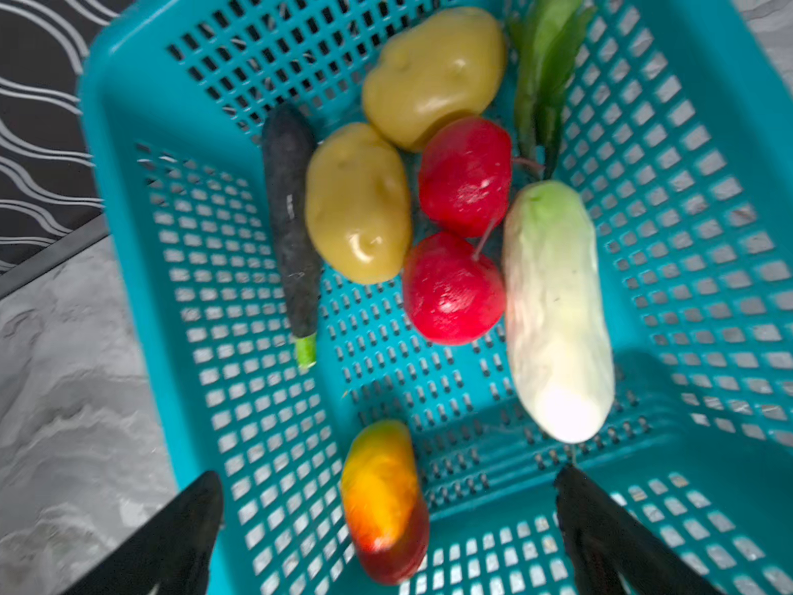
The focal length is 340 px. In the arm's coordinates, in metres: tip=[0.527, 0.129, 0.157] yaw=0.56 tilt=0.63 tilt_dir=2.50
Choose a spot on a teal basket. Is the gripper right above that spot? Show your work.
Teal basket: pixel (741, 449)
Spot straight below the gripper: (440, 400)
Offset right in the picture: about 0.144 m
Offset up in the picture: about -0.010 m
Picture right, in the arm's axes = (cos(yaw), sin(yaw)) = (cos(0.56), sin(0.56)) = (0.847, 0.531)
Picture up, in the arm's axes = (-sin(yaw), cos(yaw)) = (-0.531, 0.847)
Move = offset right * picture right + offset up * picture up = 0.144 * (0.847, 0.531) + (-0.010) * (-0.531, 0.847) = (0.127, 0.068) m
New position = tip + move = (0.527, 0.129) + (0.127, 0.068) = (0.654, 0.197) m
Length of the move = sqrt(0.127^2 + 0.068^2) = 0.144 m
Lined up (within 0.02 m)? 0.144 >= 0.02, so no
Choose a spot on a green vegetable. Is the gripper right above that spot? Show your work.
Green vegetable: pixel (549, 36)
Spot straight below the gripper: (440, 400)
Offset right in the picture: about 0.062 m
Offset up in the picture: about 0.169 m
Picture right, in the arm's axes = (cos(yaw), sin(yaw)) = (cos(0.56), sin(0.56)) = (0.847, 0.531)
Picture up, in the arm's axes = (-sin(yaw), cos(yaw)) = (-0.531, 0.847)
Move = offset right * picture right + offset up * picture up = 0.062 * (0.847, 0.531) + 0.169 * (-0.531, 0.847) = (-0.037, 0.176) m
New position = tip + move = (0.527, 0.129) + (-0.037, 0.176) = (0.490, 0.305) m
Length of the move = sqrt((-0.037)^2 + 0.176^2) = 0.180 m
Lined up (within 0.02 m)? 0.180 >= 0.02, so no
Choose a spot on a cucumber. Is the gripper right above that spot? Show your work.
Cucumber: pixel (288, 142)
Spot straight below the gripper: (440, 400)
Offset right in the picture: about -0.090 m
Offset up in the picture: about 0.158 m
Picture right, in the arm's axes = (cos(yaw), sin(yaw)) = (cos(0.56), sin(0.56)) = (0.847, 0.531)
Picture up, in the arm's axes = (-sin(yaw), cos(yaw)) = (-0.531, 0.847)
Move = offset right * picture right + offset up * picture up = -0.090 * (0.847, 0.531) + 0.158 * (-0.531, 0.847) = (-0.160, 0.086) m
New position = tip + move = (0.527, 0.129) + (-0.160, 0.086) = (0.367, 0.215) m
Length of the move = sqrt((-0.160)^2 + 0.086^2) = 0.182 m
Lined up (within 0.02 m)? 0.182 >= 0.02, so no
